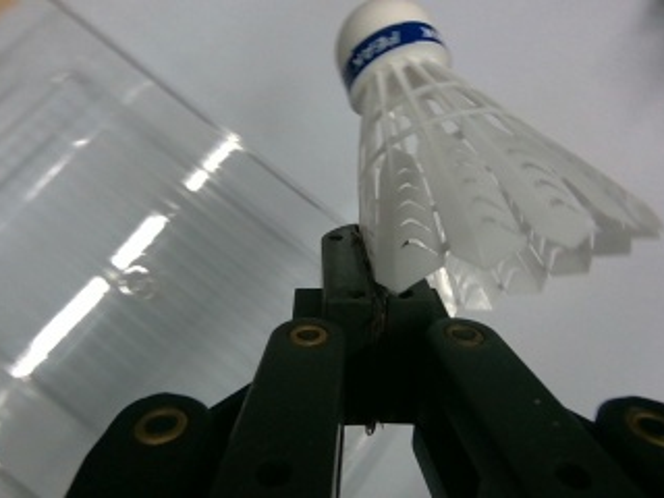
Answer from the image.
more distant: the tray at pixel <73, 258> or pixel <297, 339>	tray at pixel <73, 258>
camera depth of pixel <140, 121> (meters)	0.27
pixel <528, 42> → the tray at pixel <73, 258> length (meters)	0.33
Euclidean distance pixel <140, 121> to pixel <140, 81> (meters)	0.03
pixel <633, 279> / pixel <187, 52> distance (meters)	0.32
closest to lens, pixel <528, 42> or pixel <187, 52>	pixel <187, 52>
